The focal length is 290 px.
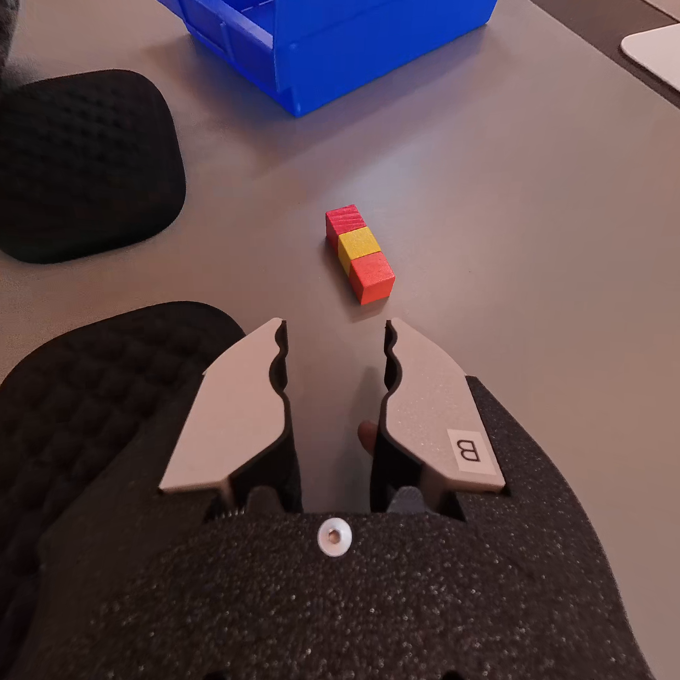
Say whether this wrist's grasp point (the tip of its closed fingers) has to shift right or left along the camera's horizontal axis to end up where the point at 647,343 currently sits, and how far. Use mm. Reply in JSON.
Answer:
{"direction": "right", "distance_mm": 185}

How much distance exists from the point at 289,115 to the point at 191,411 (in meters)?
0.28

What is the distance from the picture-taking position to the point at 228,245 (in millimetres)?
195

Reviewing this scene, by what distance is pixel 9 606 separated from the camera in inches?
4.04

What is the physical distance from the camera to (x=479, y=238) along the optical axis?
7.87 inches

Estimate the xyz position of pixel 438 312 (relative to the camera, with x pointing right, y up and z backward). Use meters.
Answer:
(0.061, 0.017, -0.177)

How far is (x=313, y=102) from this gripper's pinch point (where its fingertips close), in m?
0.22

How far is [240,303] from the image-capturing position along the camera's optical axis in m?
0.18

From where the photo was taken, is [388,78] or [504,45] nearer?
[388,78]

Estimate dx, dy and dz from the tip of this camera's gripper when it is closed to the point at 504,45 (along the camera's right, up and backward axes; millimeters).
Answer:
(173, 298, -153)

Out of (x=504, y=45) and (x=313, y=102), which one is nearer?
(x=313, y=102)

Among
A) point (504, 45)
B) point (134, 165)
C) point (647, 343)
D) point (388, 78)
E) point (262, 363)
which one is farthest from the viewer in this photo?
point (504, 45)

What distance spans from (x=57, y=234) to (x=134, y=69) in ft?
0.71

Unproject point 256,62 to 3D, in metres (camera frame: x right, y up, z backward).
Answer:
(-0.063, 0.208, -0.214)

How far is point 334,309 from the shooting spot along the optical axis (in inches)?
6.98

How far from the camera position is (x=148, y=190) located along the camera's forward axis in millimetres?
192

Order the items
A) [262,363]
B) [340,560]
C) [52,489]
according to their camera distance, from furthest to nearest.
[52,489], [262,363], [340,560]

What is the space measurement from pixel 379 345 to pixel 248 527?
5.02 inches

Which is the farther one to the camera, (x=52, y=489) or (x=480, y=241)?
(x=480, y=241)

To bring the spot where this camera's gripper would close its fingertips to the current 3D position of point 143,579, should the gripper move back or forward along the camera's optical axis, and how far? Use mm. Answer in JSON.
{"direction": "back", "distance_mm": 100}

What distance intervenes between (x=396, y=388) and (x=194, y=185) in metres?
0.22

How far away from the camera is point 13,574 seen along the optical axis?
4.20 inches

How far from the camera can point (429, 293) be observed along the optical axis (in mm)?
183

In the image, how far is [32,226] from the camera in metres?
0.18

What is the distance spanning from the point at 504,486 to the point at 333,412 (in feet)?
0.33

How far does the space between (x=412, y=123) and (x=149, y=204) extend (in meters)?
0.22

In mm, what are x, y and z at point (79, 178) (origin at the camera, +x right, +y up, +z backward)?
(-175, 109, -192)
